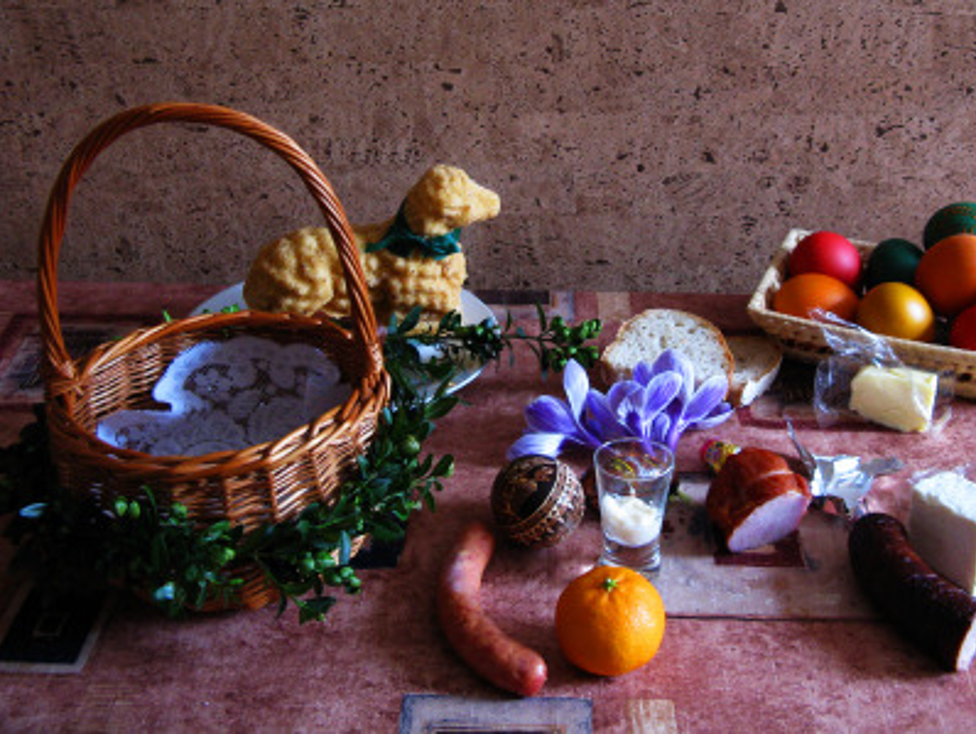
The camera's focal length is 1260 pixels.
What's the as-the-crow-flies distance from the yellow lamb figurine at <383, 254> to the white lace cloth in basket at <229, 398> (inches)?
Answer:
~6.3 inches
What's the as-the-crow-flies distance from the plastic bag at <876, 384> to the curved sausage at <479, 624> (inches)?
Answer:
~13.6 inches
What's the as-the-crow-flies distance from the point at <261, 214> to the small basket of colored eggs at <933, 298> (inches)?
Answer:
~26.5 inches
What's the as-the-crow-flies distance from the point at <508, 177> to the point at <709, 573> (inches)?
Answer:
~22.7 inches
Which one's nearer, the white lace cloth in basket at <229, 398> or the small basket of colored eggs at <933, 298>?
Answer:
the white lace cloth in basket
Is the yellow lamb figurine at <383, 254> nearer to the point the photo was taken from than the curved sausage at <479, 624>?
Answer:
nope
